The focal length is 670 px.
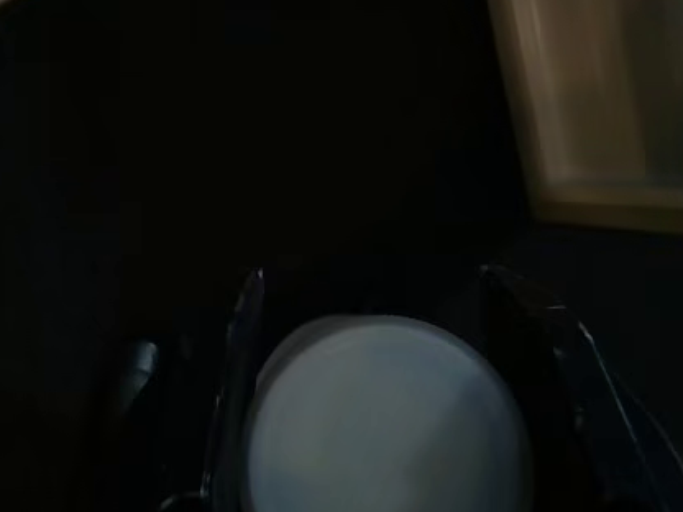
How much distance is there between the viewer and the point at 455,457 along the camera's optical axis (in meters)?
0.08

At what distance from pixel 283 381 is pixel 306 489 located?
1.3 centimetres

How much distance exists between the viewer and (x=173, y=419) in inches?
2.81

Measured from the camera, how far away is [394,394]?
0.275 ft

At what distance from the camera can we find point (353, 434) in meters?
0.08

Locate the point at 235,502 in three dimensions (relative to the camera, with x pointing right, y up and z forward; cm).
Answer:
(-1.1, -2.7, 7.3)

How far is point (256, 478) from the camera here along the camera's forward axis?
78mm

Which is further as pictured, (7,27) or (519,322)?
(7,27)

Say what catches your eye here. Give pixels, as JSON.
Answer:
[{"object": "clear round container", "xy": [389, 466]}]

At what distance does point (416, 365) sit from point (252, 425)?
2.2 cm

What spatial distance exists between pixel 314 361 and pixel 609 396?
0.113 ft

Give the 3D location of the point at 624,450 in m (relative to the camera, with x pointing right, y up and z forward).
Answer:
(0.030, -0.020, 0.071)

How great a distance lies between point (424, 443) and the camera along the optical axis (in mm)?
82

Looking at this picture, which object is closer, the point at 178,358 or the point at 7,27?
the point at 178,358

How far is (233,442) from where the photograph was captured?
0.249ft

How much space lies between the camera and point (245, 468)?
7.8 centimetres
